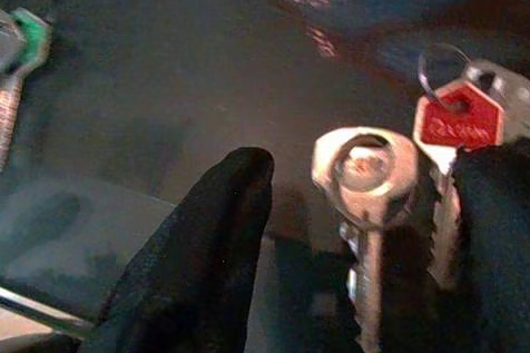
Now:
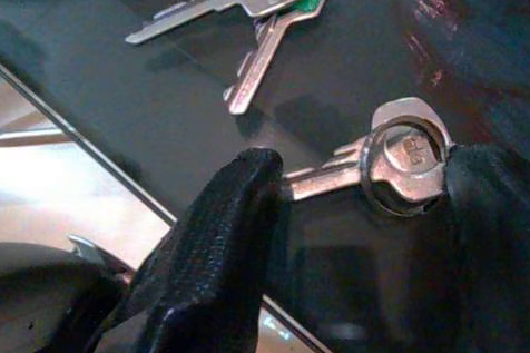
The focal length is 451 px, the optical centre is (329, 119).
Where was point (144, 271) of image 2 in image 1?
on the gripper
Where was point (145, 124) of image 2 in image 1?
out of view
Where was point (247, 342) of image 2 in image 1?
on the gripper
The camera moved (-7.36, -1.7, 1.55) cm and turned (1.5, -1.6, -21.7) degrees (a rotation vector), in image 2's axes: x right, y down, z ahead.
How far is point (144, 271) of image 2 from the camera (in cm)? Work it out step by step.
Same point in image 1: it moves with the camera, so can't triangulate
Estimated depth ≈ 6.8 cm
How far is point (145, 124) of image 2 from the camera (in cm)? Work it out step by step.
Same point in image 1: out of view, so can't triangulate
Estimated depth ≈ 11.8 cm
